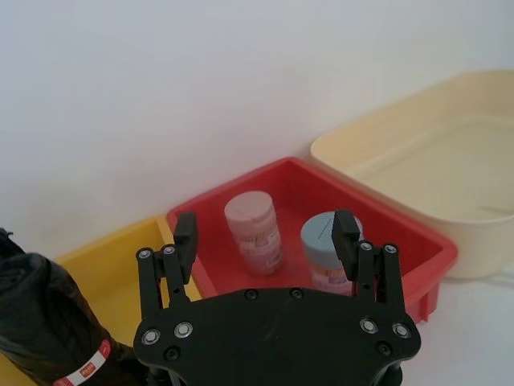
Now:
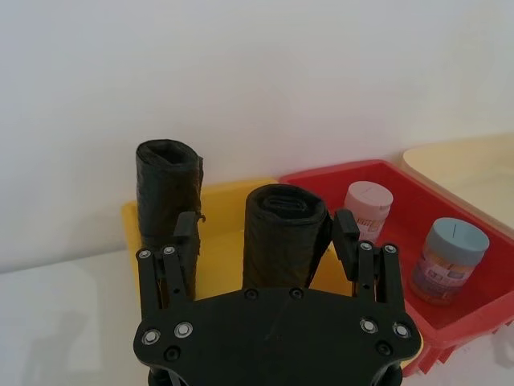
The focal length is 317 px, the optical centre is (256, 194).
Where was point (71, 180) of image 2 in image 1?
out of view
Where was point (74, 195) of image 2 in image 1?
out of view
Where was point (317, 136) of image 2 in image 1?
[191, 159]
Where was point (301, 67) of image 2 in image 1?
[130, 101]
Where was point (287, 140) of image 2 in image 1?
[155, 174]
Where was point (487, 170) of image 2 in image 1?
[441, 127]
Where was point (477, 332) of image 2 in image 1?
hidden
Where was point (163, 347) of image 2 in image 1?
on the gripper
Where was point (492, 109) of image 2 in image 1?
[416, 62]
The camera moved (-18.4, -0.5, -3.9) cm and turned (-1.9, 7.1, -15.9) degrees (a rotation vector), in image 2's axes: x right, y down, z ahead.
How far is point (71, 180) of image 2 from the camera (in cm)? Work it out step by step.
Same point in image 1: out of view, so can't triangulate
Depth by eye ≈ 29.2 cm
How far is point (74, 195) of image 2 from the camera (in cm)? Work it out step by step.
Same point in image 1: out of view, so can't triangulate
Depth by eye ≈ 30.1 cm
